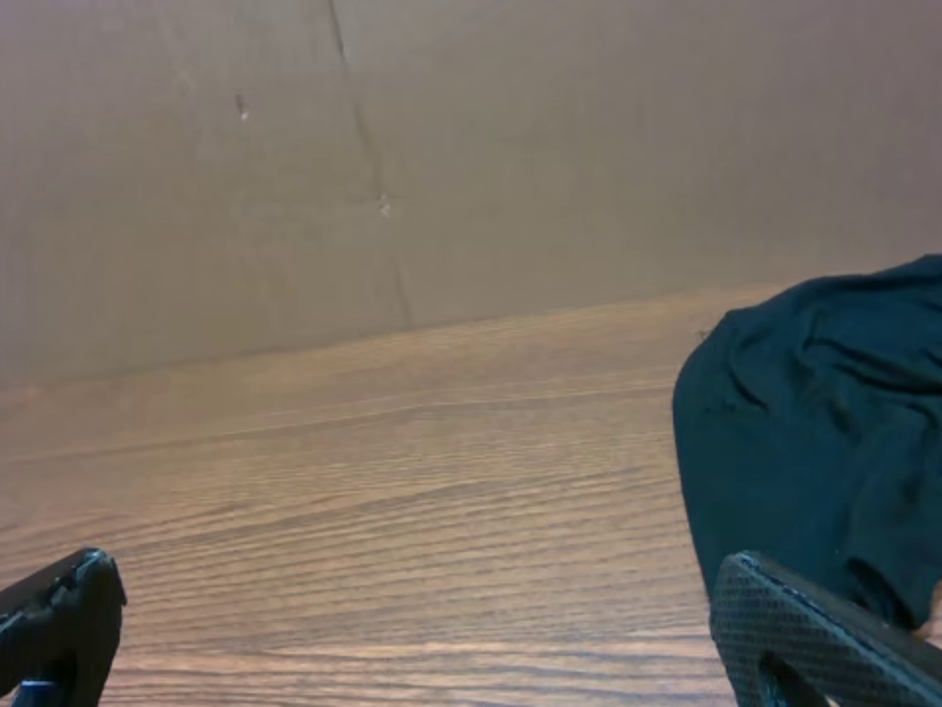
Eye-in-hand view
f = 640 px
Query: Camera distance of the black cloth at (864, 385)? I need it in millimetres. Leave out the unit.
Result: 400
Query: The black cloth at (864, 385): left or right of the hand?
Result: right
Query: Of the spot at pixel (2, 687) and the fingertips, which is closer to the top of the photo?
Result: the fingertips
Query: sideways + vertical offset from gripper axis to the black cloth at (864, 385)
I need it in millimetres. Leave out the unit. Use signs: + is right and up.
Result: [282, -115]
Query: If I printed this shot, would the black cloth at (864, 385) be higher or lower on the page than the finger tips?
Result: higher
